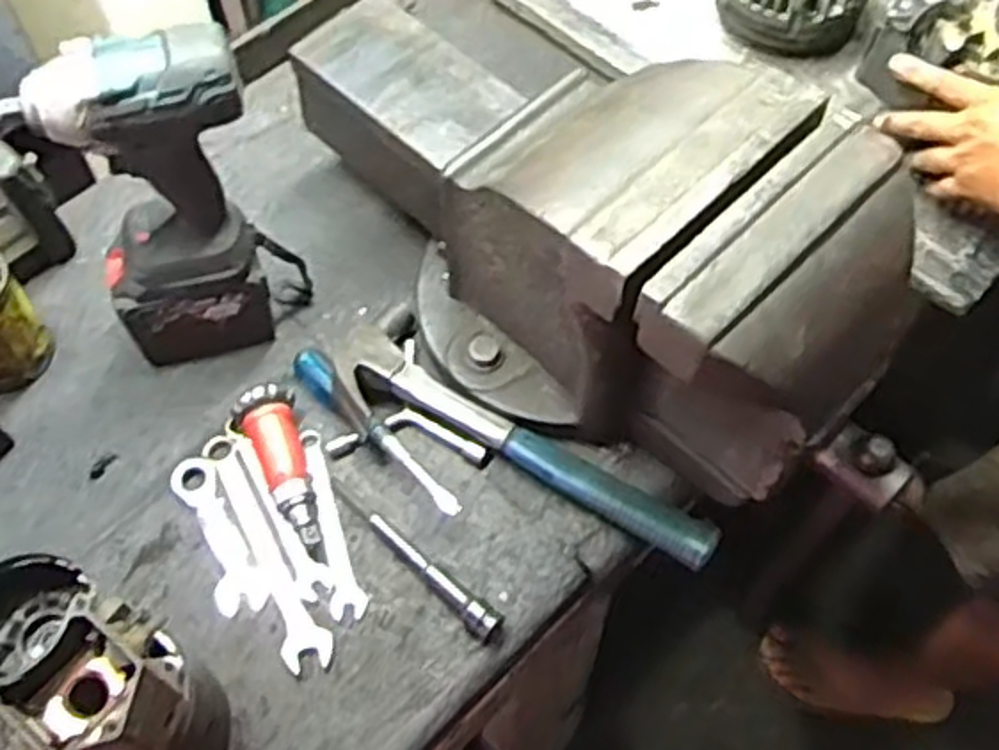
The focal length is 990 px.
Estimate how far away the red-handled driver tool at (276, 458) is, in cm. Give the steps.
Opposite edges: (273, 382), (315, 561)
Actual size across the view ≈ 14.2 cm
Apparent size = √((315 − 273)² + (561 − 382)²) = 184 px
Distance = focal length × actual size ÷ apparent size = 990 × 14.2 ÷ 184 = 76.4 cm
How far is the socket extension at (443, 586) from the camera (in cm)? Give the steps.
Opposite edges: (367, 521), (500, 630)
Actual size across the view ≈ 12.7 cm
Apparent size = √((500 − 367)² + (630 − 521)²) = 172 px
Distance = focal length × actual size ÷ apparent size = 990 × 12.7 ÷ 172 = 73.1 cm
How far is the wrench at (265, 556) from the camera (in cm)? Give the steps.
Opposite edges: (214, 437), (300, 671)
Actual size across the view ≈ 19.1 cm
Apparent size = √((300 − 214)² + (671 − 437)²) = 249 px
Distance = focal length × actual size ÷ apparent size = 990 × 19.1 ÷ 249 = 75.9 cm
